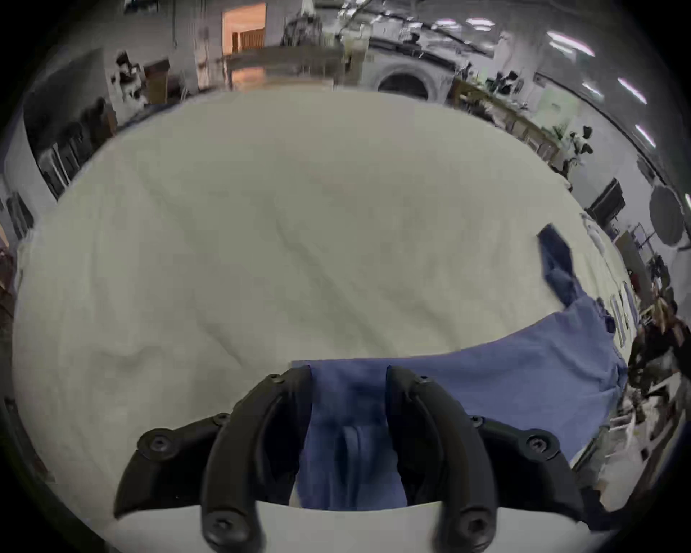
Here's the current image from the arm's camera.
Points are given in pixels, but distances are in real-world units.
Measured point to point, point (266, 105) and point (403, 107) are 0.384 m apart.
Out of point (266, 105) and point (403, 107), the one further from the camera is point (403, 107).
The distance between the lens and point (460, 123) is 0.497 m.
